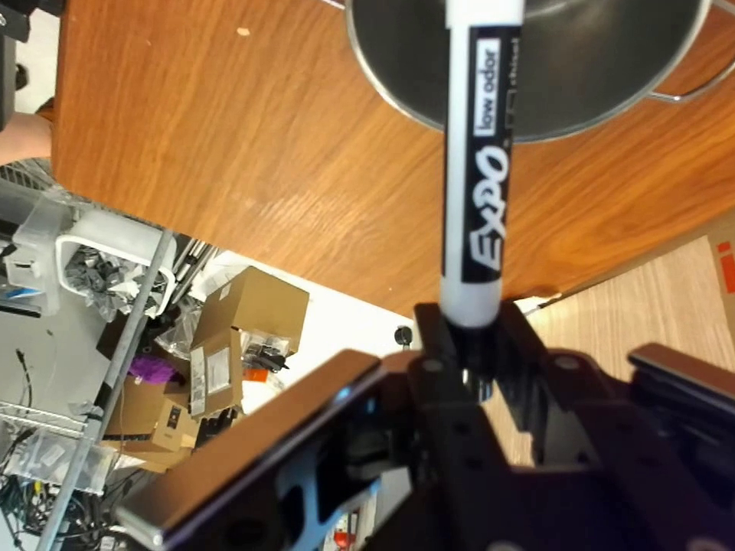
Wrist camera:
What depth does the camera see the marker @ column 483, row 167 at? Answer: It's 13.6 cm away.
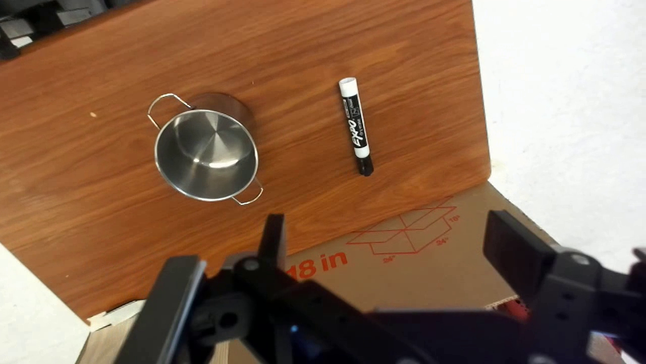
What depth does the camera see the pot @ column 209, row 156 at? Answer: It's 42.6 cm away.
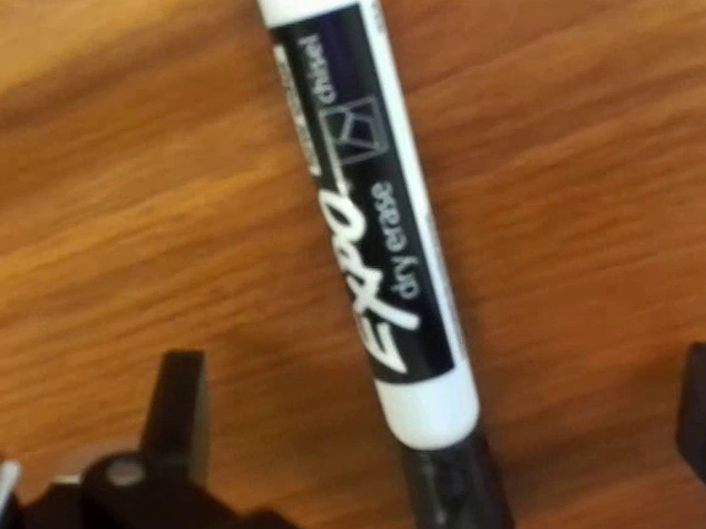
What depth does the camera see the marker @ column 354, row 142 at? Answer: It's 15.0 cm away.
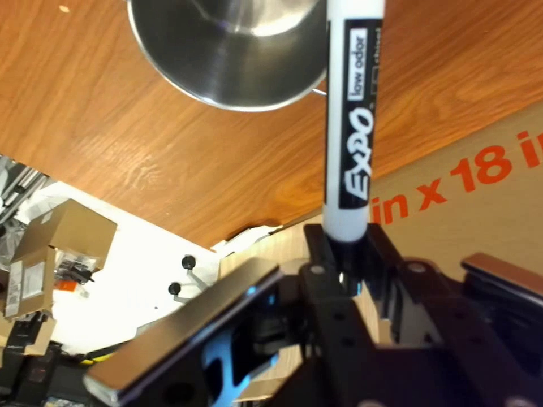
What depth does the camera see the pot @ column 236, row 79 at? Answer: It's 24.2 cm away.
